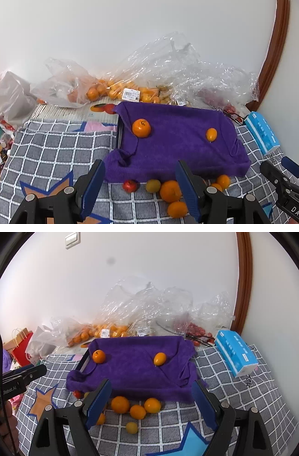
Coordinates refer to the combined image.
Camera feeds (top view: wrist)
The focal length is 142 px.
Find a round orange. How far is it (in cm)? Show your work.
Location: (141, 128)
Opposite edges: (141, 118), (141, 138)
Span in pixels = 138 - 118 = 20 px
Actual span: about 4.3 cm
Depth = focal length * actual span / span in pixels = 142 * 4.3 / 20 = 30.5 cm
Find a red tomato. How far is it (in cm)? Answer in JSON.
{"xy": [130, 185], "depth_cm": 23.0}
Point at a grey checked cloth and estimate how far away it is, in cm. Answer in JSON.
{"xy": [55, 150], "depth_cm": 27.7}
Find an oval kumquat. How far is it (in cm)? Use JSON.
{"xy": [211, 134], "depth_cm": 33.8}
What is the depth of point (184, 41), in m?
0.405
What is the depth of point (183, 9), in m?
0.323
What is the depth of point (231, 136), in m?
0.347
